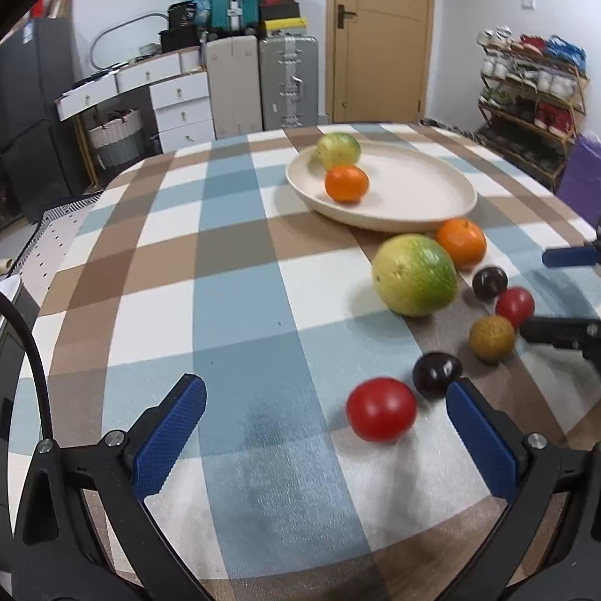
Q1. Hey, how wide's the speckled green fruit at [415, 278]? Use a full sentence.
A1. To fit around the speckled green fruit at [415, 278], the fingers should spread 4.7cm.

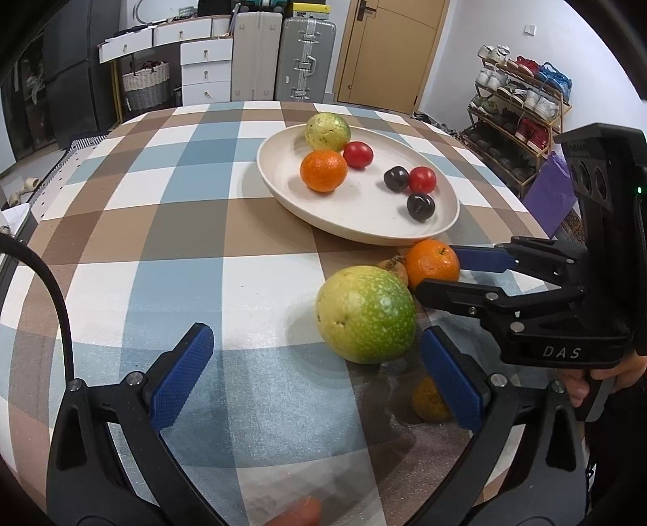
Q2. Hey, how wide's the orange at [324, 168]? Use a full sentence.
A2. To fit around the orange at [324, 168], the fingers should spread 4.0cm.

